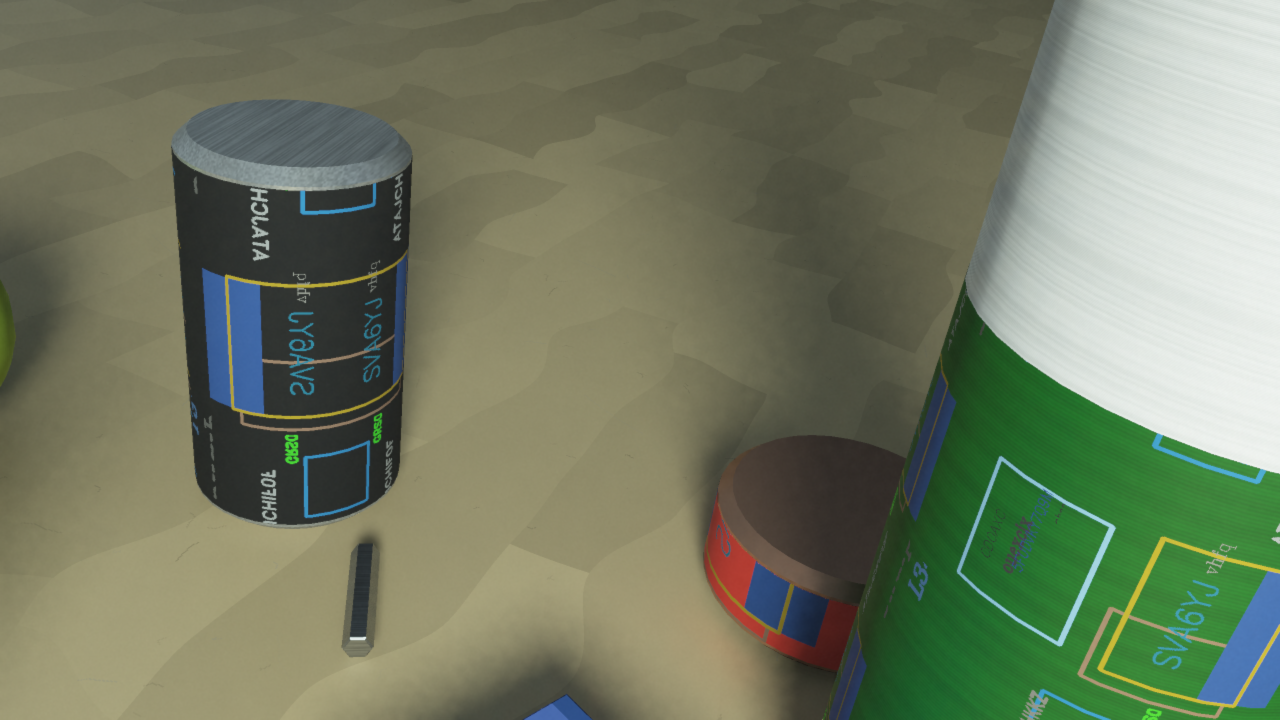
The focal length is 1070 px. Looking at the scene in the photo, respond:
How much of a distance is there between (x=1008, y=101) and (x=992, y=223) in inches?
35.08

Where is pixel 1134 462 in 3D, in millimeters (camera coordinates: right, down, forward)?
(73, 15, 159)

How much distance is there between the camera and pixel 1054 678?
179 mm

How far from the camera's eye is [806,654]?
1.036ft

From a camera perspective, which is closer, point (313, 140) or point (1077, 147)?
point (1077, 147)

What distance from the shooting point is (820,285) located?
0.570 m

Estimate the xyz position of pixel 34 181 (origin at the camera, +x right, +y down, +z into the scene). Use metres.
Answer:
(-0.306, -0.090, 0.541)

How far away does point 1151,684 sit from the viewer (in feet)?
0.562

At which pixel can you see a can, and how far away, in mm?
[293,306], 300 mm

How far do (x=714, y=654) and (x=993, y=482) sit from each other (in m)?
0.162

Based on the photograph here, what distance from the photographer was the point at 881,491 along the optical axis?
347mm

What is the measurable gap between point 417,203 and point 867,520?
0.347 meters

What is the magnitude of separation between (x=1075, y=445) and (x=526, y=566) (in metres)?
0.213

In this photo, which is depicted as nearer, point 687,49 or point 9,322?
point 9,322

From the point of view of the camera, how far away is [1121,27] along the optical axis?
0.490 feet

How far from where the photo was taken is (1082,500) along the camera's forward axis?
0.166m

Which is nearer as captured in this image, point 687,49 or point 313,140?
point 313,140

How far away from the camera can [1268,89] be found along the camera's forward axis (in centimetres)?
13.4
